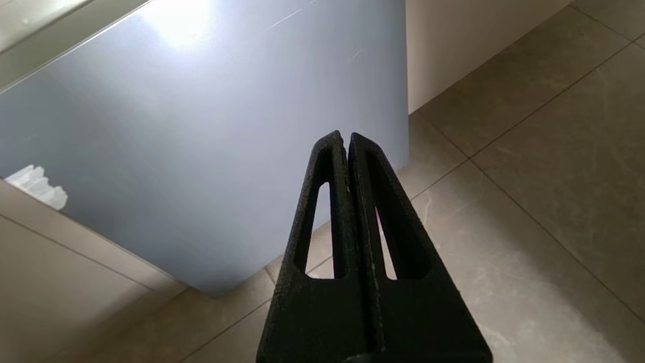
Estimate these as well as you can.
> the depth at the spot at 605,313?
0.96 meters
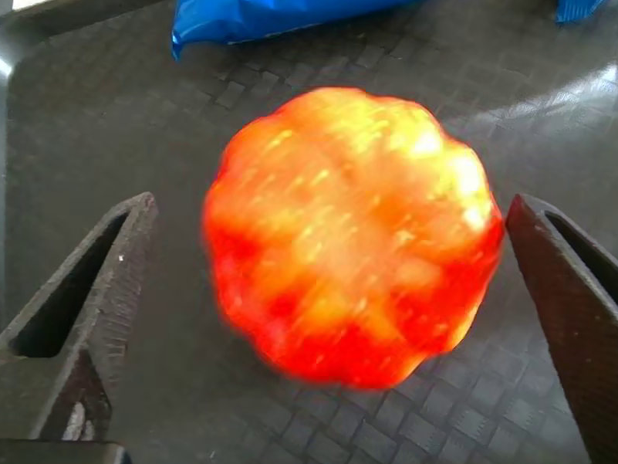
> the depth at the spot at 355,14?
0.25 meters
